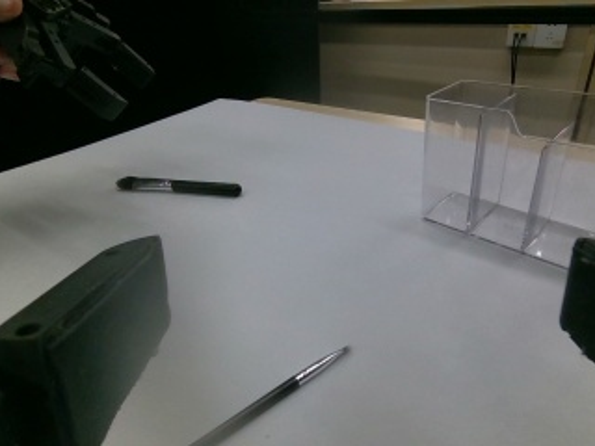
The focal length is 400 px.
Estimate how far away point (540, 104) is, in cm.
28.6
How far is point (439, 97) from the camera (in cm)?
29.8
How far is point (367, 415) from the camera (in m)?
0.192
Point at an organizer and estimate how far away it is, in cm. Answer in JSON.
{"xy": [534, 147], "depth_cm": 24.5}
